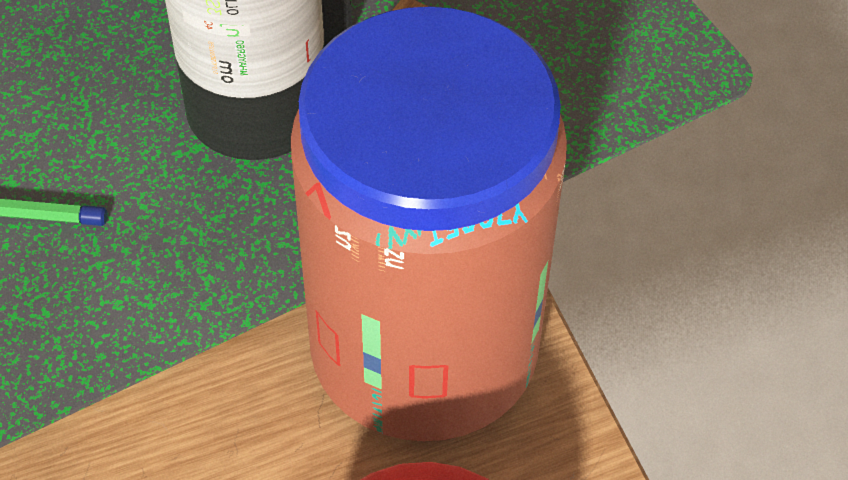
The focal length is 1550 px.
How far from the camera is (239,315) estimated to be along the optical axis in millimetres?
597

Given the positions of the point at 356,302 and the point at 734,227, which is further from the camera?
the point at 734,227

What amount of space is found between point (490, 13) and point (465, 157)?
0.24 metres

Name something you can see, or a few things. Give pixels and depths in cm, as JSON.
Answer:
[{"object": "jar", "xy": [427, 218], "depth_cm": 45.2}]

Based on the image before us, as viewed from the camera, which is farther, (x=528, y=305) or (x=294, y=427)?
(x=294, y=427)

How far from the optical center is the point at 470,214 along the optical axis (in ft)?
1.49

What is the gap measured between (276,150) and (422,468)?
191 mm

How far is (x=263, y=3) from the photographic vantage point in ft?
1.86

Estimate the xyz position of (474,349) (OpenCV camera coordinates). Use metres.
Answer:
(0.017, 0.036, 0.513)

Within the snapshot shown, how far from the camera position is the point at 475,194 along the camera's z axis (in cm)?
44.9

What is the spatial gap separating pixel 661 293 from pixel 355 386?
1.13 metres

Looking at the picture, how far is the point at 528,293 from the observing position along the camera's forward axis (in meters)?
0.51

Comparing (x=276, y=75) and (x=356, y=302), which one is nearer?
(x=356, y=302)

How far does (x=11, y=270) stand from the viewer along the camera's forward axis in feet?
1.99

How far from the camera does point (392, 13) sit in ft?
1.60

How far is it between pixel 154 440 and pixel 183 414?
1.5cm

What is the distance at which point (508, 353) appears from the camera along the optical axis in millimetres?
530

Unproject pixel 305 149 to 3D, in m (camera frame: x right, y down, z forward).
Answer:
(-0.036, -0.027, 0.468)
